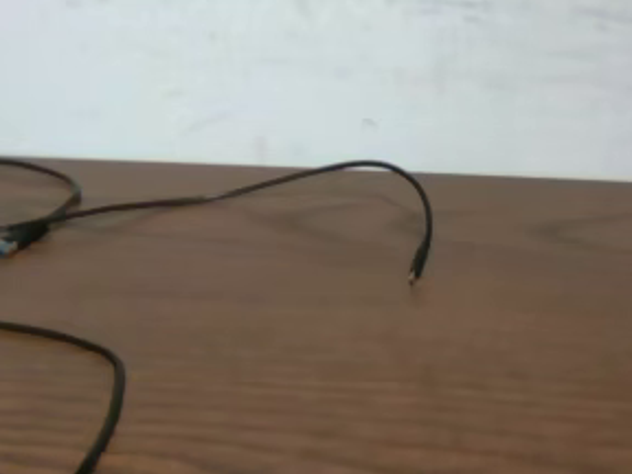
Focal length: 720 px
When you look at this picture and think about how far things are from the camera, which would you say is nearer, the surface at 238,418 or the surface at 578,200?
The surface at 238,418

From this vantage point, how far off is the surface at 281,176, in cm?
About 60.8 cm

Between the surface at 325,209 and the surface at 174,455, which is at greater depth?
The surface at 325,209

Less than 90 cm between the lens and the surface at 569,271? Reply YES or NO.
YES

